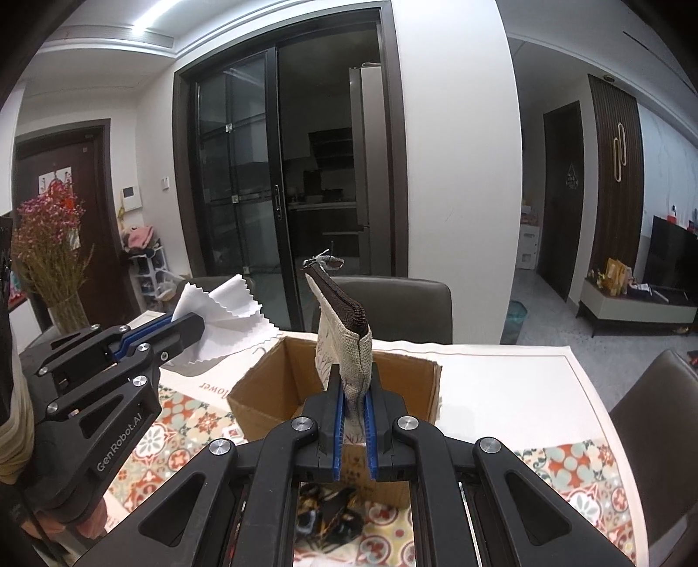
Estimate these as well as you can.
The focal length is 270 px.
What depth does the camera see point (408, 183) at in m?

1.22

Depth to point (561, 200), please. Give it in m.

2.21

Which is closer to where the photo was taken from, point (389, 455) or point (382, 205)?

point (389, 455)

In this picture, how far from the camera is point (282, 266) in m?

1.69

i need the depth for point (527, 144)
Give it in m.

2.54

How far back from the lens is point (300, 518) in m?

0.23

